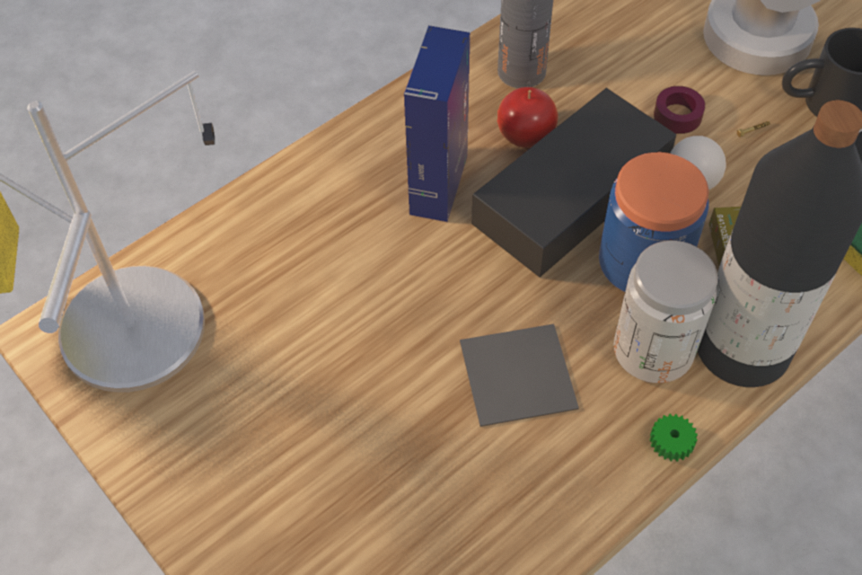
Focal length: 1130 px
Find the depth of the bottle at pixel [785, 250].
84.8 cm
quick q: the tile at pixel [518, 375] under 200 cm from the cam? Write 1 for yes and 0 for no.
1
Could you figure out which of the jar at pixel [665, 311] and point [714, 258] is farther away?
point [714, 258]
